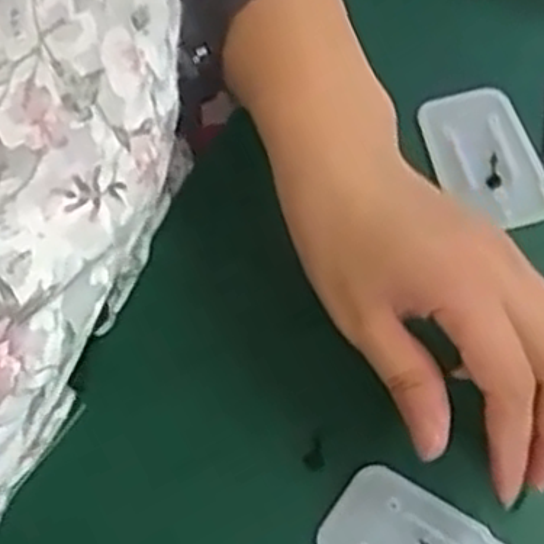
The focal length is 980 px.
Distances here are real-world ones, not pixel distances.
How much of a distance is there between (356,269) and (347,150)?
4.2 centimetres

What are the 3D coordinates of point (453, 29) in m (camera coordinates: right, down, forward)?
(0.090, -0.120, 0.497)

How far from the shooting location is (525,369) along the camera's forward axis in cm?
32.9

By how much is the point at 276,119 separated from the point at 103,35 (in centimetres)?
10.4

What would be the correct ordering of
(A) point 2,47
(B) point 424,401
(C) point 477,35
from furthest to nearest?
(C) point 477,35
(B) point 424,401
(A) point 2,47

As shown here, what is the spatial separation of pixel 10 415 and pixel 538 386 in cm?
17.7

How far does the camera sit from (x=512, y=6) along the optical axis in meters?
0.480

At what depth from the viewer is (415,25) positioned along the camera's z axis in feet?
1.657

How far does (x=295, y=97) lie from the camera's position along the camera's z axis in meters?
0.358

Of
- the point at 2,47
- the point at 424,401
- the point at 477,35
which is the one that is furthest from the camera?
the point at 477,35

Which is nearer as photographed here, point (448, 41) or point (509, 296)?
point (509, 296)

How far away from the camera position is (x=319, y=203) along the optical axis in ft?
1.123

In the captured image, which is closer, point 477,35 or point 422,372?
point 422,372

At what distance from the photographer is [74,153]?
26.4 centimetres

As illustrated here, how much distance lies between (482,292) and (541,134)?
13.7cm

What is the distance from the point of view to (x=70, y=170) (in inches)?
10.46

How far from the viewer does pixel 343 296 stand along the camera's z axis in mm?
342

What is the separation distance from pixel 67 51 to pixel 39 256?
5.3cm

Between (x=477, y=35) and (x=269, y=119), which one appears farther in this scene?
(x=477, y=35)

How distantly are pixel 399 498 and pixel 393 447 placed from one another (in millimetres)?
20

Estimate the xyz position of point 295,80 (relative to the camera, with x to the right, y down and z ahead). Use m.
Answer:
(0.008, -0.069, 0.359)

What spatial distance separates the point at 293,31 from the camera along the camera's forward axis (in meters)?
0.365

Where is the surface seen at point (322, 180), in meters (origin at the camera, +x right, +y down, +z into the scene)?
(0.018, -0.031, 0.342)
